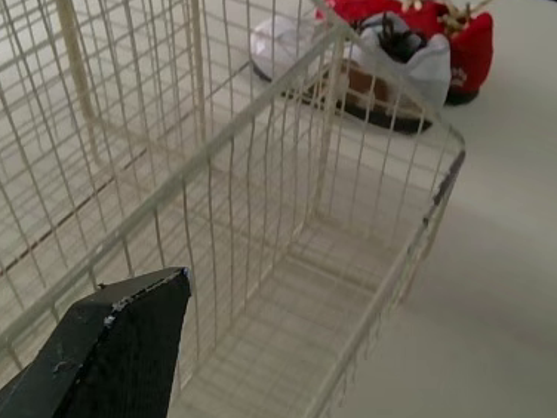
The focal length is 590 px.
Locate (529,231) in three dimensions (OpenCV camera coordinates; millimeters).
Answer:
(163, 15, 368)

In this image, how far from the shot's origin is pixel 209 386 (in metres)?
0.28

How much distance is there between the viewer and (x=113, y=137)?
408 mm

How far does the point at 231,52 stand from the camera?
51.5cm

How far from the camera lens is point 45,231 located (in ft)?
1.15

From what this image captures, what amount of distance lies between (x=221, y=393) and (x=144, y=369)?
0.692 feet

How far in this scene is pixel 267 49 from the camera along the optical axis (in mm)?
452

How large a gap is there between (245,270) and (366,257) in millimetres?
73

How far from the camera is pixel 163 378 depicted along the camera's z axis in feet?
0.28

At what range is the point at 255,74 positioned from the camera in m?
0.49

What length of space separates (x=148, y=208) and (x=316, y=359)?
0.15 m

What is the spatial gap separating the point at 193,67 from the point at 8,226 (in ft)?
0.48

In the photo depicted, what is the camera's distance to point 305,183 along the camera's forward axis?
38.1cm

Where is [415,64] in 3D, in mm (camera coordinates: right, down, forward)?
(96, -101, 409)

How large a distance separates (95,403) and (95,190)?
1.060 feet

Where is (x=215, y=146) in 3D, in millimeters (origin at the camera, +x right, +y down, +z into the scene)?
(-20, -20, 195)

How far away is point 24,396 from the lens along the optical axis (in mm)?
62
